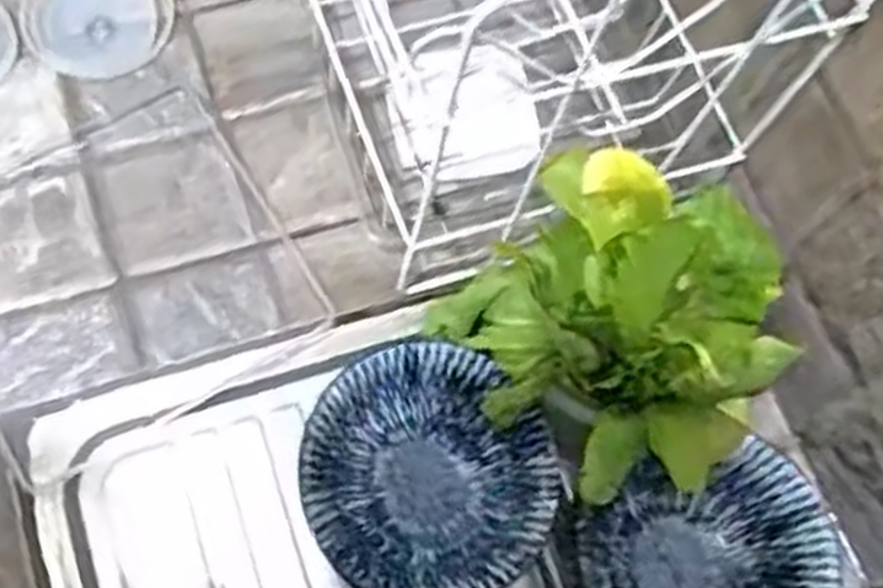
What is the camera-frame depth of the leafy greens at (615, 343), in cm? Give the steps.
Edge pixels: (499, 245), (732, 452)
Physical size across the line of sight ≈ 16.3 cm
Apparent size = √((732 - 499)² + (452 - 245)²) = 312 px
Focal length ≈ 1010 px
Distance = focal length × physical size / apparent size = 1010 × 16.3 / 312 = 52.8 cm
